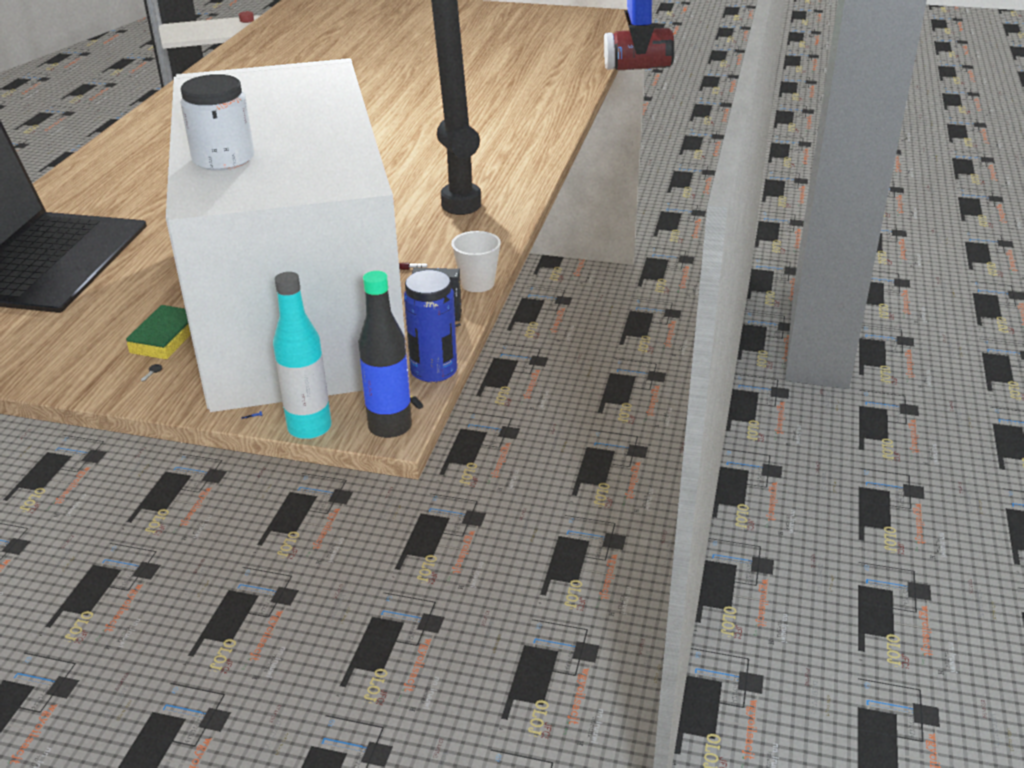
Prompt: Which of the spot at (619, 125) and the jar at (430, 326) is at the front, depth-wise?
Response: Between the spot at (619, 125) and the jar at (430, 326), the lens is nearest to the jar at (430, 326).

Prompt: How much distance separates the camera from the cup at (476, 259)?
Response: Measured from the camera, the cup at (476, 259) is 1.74 meters away.

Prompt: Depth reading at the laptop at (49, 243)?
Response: From the viewpoint of this photo, the laptop at (49, 243) is 1.92 meters away.

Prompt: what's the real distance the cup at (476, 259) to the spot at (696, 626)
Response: The vector from the cup at (476, 259) to the spot at (696, 626) has a length of 0.93 meters.

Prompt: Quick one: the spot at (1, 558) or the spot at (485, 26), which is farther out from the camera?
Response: For the spot at (485, 26) versus the spot at (1, 558), the deeper object is the spot at (485, 26).

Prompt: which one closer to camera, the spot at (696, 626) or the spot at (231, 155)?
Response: In this photo, of the spot at (696, 626) and the spot at (231, 155), the one closer to the camera is the spot at (231, 155).

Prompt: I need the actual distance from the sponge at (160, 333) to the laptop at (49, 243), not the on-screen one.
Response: The actual distance between the sponge at (160, 333) and the laptop at (49, 243) is close to 0.42 meters.

